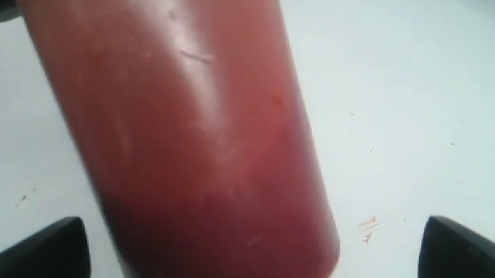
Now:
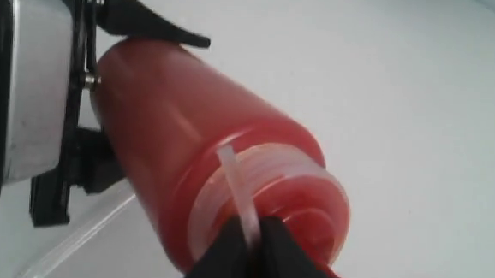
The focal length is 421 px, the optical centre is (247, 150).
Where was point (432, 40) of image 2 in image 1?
out of view
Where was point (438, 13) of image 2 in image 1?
out of view
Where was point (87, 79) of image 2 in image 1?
moved
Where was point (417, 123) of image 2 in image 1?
out of view
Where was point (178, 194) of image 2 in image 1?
moved
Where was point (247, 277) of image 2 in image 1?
on the gripper
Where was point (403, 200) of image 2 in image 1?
out of view
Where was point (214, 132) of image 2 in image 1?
moved
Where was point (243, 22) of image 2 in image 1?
[387, 62]
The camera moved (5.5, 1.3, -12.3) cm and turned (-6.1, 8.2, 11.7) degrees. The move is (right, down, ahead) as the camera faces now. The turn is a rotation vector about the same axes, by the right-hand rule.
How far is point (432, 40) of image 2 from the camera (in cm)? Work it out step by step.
Same point in image 1: out of view, so can't triangulate
Depth by eye ≈ 47.4 cm
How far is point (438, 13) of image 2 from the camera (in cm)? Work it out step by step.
Same point in image 1: out of view, so can't triangulate
Depth by eye ≈ 49.4 cm
